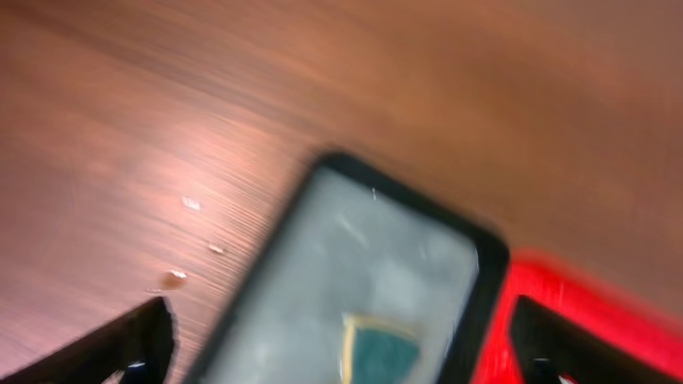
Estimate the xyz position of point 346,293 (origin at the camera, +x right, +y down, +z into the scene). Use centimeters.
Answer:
(0.4, 8.6, 29.6)

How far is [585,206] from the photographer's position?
1.146 feet

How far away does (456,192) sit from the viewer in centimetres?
33.6

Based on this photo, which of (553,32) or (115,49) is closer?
(115,49)

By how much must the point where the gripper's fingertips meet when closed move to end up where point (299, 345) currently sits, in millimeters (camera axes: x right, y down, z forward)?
(-34, 90, 185)

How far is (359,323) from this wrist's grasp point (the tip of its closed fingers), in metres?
0.210

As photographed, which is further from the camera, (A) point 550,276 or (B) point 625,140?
(B) point 625,140

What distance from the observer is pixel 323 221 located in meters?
0.310

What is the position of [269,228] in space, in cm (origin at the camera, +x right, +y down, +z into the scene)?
(-6.4, 3.2, 30.5)

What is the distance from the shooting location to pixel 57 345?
262 millimetres

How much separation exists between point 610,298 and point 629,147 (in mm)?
168

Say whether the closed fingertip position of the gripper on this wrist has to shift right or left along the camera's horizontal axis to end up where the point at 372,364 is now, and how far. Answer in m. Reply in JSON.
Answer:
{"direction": "right", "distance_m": 0.026}

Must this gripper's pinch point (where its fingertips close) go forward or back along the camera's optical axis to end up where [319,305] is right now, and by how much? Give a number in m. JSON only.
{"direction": "forward", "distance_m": 0.195}

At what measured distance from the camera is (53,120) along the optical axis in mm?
307

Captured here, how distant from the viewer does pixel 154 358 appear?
3.35 inches

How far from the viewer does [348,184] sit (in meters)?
0.321

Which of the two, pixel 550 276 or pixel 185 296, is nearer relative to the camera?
pixel 185 296

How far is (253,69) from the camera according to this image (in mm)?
346

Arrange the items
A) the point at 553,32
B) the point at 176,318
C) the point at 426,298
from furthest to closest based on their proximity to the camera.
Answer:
the point at 553,32 > the point at 426,298 > the point at 176,318

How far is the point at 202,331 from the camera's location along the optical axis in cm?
27.6

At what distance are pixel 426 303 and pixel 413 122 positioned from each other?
176 mm

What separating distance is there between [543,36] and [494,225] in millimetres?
242

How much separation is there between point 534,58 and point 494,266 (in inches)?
9.73

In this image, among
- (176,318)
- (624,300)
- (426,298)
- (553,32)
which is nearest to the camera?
(176,318)

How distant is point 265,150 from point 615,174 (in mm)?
365

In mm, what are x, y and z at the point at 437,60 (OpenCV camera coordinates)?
(104, -144, 376)

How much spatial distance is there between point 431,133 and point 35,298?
0.369 metres
